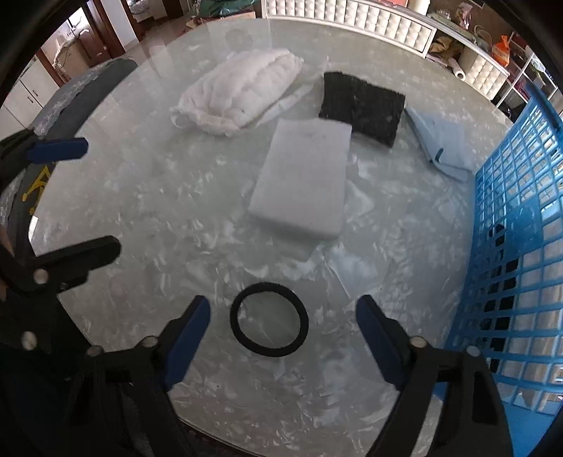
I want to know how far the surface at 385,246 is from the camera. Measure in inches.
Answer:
5.2
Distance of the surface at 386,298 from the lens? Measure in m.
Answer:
0.124
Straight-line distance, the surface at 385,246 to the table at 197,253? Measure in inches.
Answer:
4.9
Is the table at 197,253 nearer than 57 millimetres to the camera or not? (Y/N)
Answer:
N
